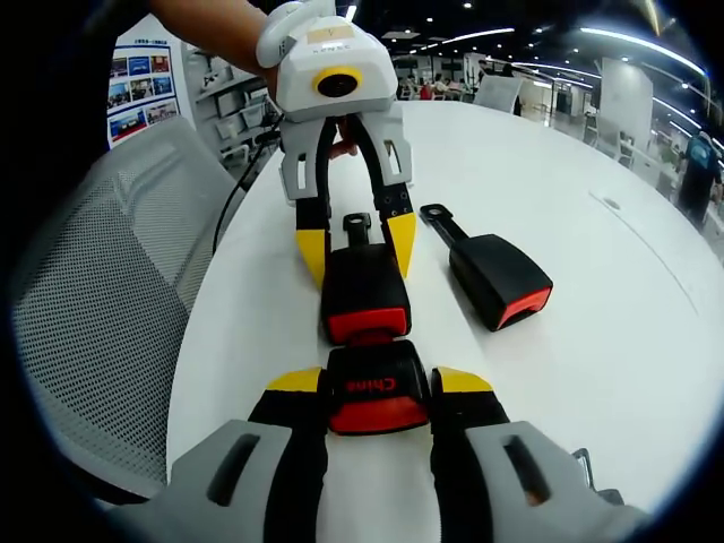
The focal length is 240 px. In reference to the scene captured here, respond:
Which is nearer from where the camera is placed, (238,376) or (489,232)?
(238,376)

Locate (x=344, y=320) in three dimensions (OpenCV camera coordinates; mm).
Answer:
(-13, 29, 130)

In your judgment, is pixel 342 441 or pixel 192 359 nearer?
pixel 342 441

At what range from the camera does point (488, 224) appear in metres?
0.229

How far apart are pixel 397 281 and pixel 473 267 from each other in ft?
0.179

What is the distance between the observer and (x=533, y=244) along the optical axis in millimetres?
199

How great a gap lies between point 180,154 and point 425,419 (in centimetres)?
42.0

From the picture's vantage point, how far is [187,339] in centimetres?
15.4

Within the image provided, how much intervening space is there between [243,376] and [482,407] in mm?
142

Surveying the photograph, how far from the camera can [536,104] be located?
3412 mm

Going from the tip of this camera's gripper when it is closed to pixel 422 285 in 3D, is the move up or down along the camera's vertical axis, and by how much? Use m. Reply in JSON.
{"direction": "up", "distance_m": 0.048}

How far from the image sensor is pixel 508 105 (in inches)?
38.78

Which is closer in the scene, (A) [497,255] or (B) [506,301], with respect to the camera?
(B) [506,301]

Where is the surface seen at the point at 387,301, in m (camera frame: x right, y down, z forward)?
(0.010, 0.019, 0.132)

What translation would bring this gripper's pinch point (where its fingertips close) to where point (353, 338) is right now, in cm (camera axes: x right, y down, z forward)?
(-1.3, -2.1, 0.7)

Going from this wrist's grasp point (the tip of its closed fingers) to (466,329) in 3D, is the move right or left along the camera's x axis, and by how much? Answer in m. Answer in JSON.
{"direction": "right", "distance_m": 0.061}

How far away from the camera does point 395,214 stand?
172 millimetres

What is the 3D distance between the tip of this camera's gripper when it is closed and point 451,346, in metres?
0.051

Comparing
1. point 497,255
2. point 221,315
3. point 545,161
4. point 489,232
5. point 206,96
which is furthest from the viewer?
point 206,96

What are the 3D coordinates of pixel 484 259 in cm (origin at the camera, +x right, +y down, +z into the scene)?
(8.0, -0.5, 15.2)

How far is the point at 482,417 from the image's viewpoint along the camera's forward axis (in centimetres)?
6.3

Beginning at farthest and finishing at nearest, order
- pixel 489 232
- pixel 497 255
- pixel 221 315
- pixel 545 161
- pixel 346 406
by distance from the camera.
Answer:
pixel 545 161 → pixel 489 232 → pixel 221 315 → pixel 497 255 → pixel 346 406

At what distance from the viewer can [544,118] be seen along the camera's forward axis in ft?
11.252

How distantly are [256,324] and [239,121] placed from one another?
249.0 centimetres

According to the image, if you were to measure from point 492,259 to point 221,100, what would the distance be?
299.1cm

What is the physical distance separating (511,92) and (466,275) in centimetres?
153.4

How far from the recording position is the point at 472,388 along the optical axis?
0.270 feet
